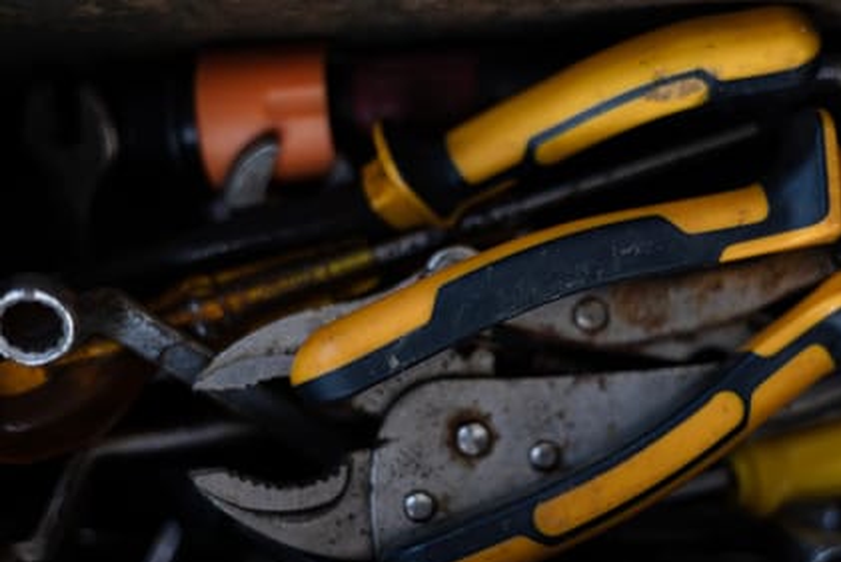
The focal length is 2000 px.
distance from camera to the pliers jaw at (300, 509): 16.2 inches
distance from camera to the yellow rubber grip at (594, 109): 16.4 inches
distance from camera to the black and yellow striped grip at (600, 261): 16.0 inches
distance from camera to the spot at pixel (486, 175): 17.1 inches
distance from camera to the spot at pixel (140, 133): 17.9 inches
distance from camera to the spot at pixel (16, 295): 15.7 inches
